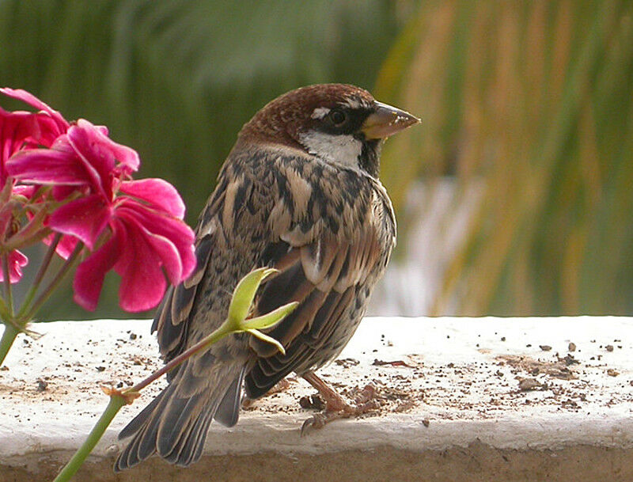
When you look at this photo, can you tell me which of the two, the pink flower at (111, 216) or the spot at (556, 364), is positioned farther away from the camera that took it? The spot at (556, 364).
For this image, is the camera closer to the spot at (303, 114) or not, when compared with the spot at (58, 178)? No.
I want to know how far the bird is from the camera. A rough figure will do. About 510 mm.
